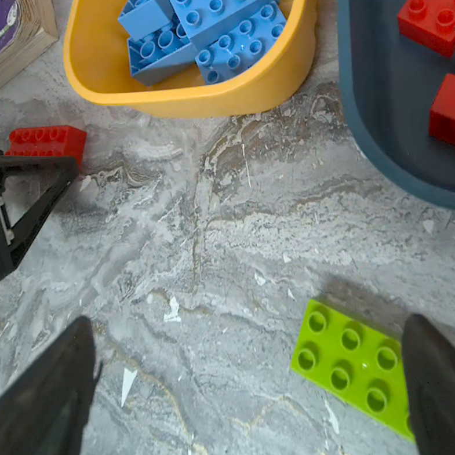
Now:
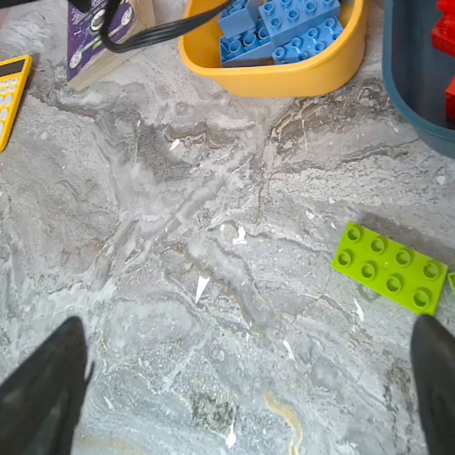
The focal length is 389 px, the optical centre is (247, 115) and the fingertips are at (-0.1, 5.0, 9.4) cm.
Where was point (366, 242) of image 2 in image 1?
[335, 334]
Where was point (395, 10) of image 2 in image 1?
out of view
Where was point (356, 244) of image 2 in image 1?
[321, 337]
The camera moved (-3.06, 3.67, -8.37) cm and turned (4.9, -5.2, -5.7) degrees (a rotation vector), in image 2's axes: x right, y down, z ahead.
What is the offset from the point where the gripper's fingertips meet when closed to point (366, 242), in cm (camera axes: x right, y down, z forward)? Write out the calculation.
Same point in image 1: (335, 334)
Lens distortion: small
With the camera's turn undone = (335, 334) rotated by (-4.9, 5.2, 5.7) degrees = (353, 396)
Shift in y = 396 - 242 = 154 px
Pixels from centre = 396 - 115 = 281 px
Depth = (focal length × move down - pixels from centre × move ahead) / shift = (389 × 3.67 - 281 × (-8.37)) / 154 = (1427.63 - (-2351.97)) / 154 = 3779.6 / 154 = 24.5 cm
Right of the camera ≈ 7.6 cm
Down from the camera ≈ 7.6 cm
From the fingertips = (right, down, depth) - fingertips = (7.6, 7.6, 24.5) - (-0.1, 5.0, 9.4) = (7.7, 2.6, 15.1) cm
Between the fingers? no
